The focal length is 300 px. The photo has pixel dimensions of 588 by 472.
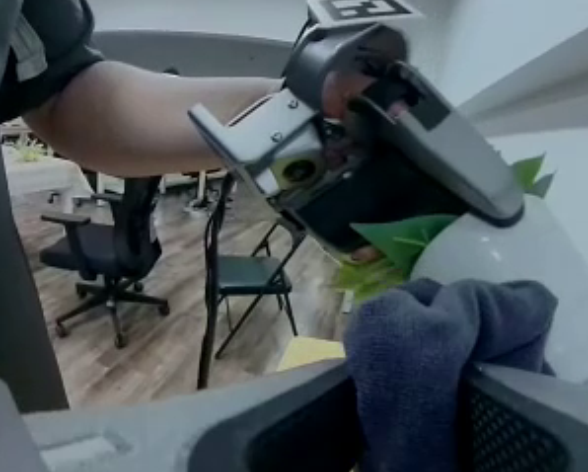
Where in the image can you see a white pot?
(561, 279)

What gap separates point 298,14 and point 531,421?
138.06 inches

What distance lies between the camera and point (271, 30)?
2.85 metres

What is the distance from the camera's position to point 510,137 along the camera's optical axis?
3.044 feet

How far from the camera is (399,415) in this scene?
0.264 feet

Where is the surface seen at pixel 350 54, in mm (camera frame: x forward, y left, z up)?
(137, -23, 92)

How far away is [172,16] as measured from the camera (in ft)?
10.28

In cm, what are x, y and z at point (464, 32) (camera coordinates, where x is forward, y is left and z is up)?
(138.2, -94.5, 127.2)

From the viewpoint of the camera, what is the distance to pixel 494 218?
11.4 centimetres

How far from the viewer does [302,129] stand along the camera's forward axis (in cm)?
14.9

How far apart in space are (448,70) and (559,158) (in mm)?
1550

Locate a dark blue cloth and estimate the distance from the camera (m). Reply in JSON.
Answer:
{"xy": [419, 386], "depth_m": 0.078}

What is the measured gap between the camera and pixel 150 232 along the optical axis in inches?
65.48

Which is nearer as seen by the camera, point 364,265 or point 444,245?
point 444,245

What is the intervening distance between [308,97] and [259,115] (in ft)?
0.09

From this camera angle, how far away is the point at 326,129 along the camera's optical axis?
16.2 cm

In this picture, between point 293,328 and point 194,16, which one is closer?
point 293,328

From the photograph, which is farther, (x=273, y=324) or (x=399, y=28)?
(x=273, y=324)

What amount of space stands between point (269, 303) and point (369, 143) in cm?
210.4
